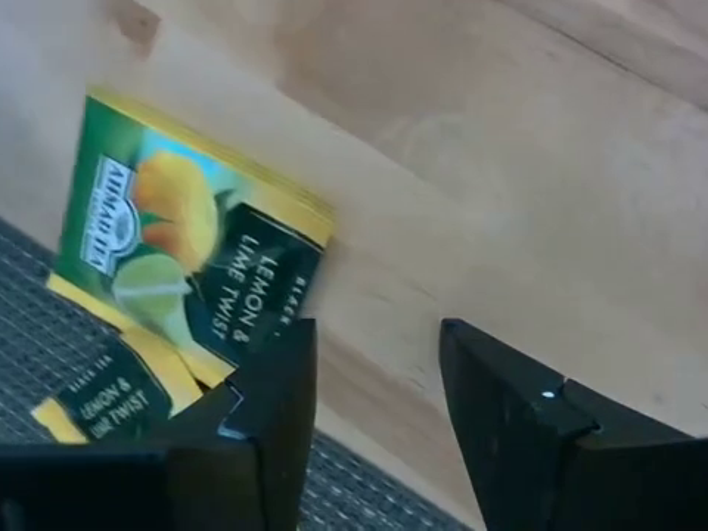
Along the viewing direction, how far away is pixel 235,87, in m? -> around 0.113 metres
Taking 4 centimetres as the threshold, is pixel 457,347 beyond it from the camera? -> yes
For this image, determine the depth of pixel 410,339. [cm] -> around 11.3 centimetres
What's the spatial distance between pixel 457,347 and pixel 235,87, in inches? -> around 3.1 inches
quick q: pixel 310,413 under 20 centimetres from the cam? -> yes
